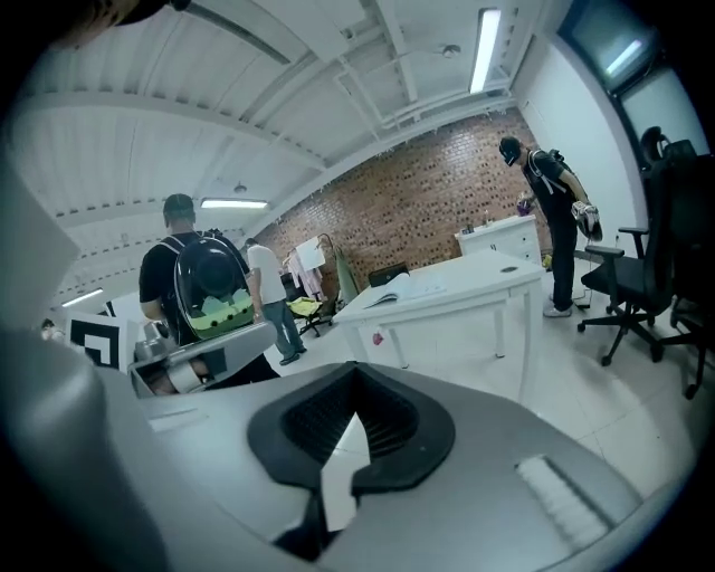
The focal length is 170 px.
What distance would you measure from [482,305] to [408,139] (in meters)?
2.765

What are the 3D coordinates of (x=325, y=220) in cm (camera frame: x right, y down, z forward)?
(-59.0, -109.5, 302.6)

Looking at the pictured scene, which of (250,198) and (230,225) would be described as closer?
(250,198)

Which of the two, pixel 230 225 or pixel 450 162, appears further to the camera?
pixel 230 225

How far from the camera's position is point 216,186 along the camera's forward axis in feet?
6.688

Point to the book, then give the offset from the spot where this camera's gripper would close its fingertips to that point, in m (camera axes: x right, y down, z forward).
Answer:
[401, 294], offset (0.186, 0.009, 0.557)

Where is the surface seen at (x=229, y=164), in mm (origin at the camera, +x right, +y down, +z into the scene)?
(-1827, -1638, 1784)

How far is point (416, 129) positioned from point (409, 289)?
264.6cm

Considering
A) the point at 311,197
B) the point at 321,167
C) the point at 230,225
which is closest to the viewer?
the point at 321,167

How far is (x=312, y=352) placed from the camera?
2.156 meters

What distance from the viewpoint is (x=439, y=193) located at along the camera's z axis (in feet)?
7.126

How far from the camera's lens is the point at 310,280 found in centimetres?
299.4

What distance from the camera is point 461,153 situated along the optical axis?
1868 mm

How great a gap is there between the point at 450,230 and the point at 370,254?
4.384 ft

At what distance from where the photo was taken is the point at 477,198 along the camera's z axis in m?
1.969

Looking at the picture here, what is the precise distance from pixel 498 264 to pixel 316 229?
306.4 centimetres

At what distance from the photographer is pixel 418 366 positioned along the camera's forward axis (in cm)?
122.4

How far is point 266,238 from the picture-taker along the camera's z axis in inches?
149.41
